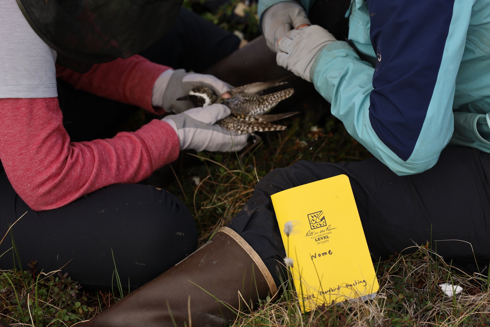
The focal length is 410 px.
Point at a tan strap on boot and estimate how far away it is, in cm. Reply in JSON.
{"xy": [253, 257], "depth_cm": 58.4}
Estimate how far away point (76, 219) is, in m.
0.623
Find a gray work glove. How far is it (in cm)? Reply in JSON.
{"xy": [206, 130], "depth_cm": 76.8}
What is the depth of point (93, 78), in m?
0.848
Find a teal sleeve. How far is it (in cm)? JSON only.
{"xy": [355, 101], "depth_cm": 61.3}
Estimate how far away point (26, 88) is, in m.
0.549
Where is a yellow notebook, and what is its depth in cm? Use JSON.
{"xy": [325, 243], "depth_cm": 59.7}
